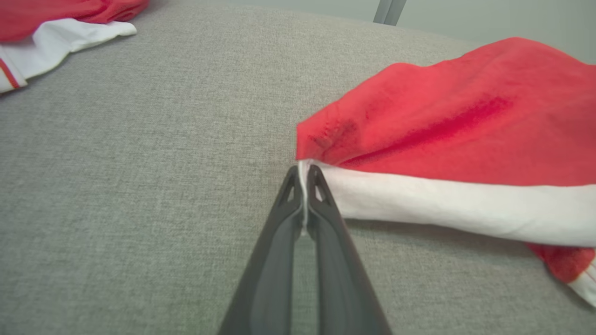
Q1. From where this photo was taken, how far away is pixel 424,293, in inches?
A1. About 4.2 inches

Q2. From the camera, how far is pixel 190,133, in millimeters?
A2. About 137 millimeters

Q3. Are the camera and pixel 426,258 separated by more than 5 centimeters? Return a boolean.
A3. True

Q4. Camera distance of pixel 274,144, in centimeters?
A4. About 14.1 centimeters

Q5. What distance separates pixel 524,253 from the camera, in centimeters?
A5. About 12.4 centimeters

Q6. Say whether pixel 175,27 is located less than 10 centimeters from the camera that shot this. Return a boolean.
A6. False

